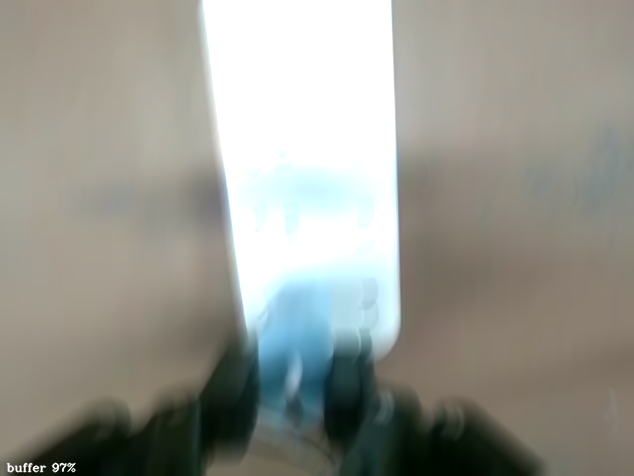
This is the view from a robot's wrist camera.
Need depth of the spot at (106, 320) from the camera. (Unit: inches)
8 inches
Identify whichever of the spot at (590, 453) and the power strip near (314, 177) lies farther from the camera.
the spot at (590, 453)
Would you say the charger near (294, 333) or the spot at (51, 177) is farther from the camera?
the spot at (51, 177)
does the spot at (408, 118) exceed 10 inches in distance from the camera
no
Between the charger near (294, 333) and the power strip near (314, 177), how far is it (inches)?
3 inches
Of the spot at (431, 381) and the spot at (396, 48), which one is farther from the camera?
the spot at (431, 381)
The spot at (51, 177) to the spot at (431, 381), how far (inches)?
9 inches
